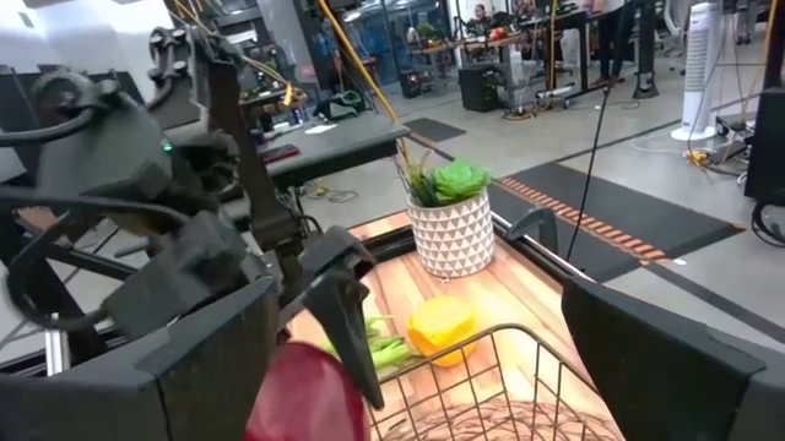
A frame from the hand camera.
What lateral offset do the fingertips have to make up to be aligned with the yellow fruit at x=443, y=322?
right: 53 millimetres
